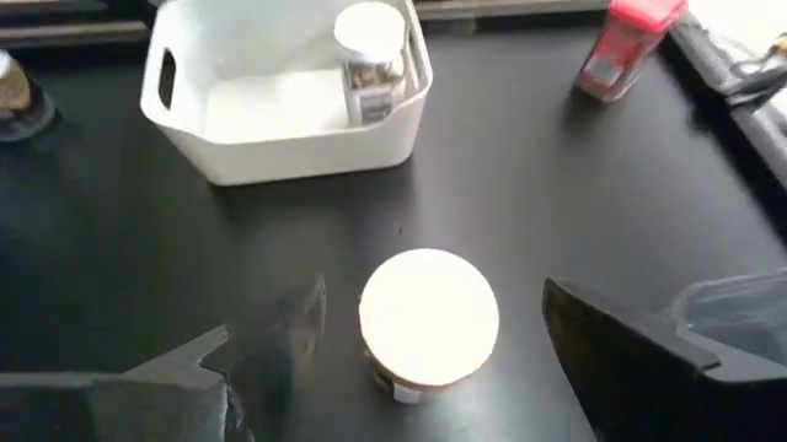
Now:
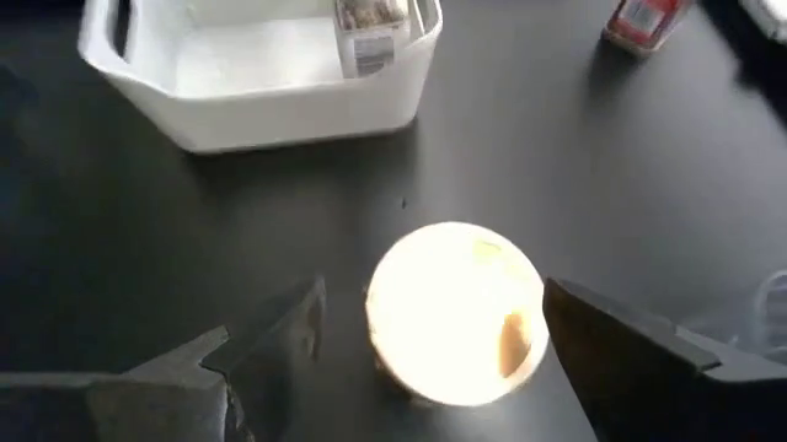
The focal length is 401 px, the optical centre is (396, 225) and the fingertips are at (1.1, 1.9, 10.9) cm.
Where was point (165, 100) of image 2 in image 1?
[201, 144]
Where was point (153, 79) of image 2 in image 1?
[192, 127]
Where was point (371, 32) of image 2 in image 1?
[374, 90]
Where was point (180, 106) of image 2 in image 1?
[213, 148]
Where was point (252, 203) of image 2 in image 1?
[268, 227]
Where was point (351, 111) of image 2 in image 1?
[355, 151]
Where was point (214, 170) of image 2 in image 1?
[236, 198]
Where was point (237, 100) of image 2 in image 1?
[261, 144]
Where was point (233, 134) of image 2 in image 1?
[255, 171]
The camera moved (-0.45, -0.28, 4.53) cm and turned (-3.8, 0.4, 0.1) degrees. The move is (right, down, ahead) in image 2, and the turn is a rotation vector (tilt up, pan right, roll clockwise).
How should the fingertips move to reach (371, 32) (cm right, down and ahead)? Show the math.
In image 1: (374, 90)
Lens distortion: small
Corrected for the turn = (374, 90) rotated by (3.8, -0.4, -0.1) degrees = (370, 60)
Shift in y = 60 - 32 = 28 px
Pixels from centre = 60 - 225 = -165 px
Depth = (focal length · move down - pixels from centre · move ahead) / shift = (401 · (-0.28) - (-165) · 4.53) / 28 = (-112.28 - (-747.45)) / 28 = 635.17 / 28 = 22.7 cm
Right of the camera ≈ -1.4 cm
Down from the camera ≈ -11.1 cm
Offset = (right, down, depth) - fingertips = (-1.4, -11.1, 22.7) - (1.1, 1.9, 10.9) = (-2.5, -13.0, 11.8) cm
Would the fingertips close on that exact spot? no
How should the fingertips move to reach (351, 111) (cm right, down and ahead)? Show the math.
In image 1: (355, 151)
Lens distortion: small, but there's too little parallax to triangulate reliably
Estimated depth ≈ 26.3 cm
Right of the camera = (x - centre x) · depth / focal length = (351 - 396) · 26.3 / 401 = -3.0 cm
Down from the camera = (y - centre y) · depth / focal length = (111 - 225) · 26.3 / 401 = -7.5 cm
Offset = (right, down, depth) - fingertips = (-3.0, -7.5, 26.3) - (1.1, 1.9, 10.9) = (-4.1, -9.4, 15.4) cm
Would the fingertips close on that exact spot? no
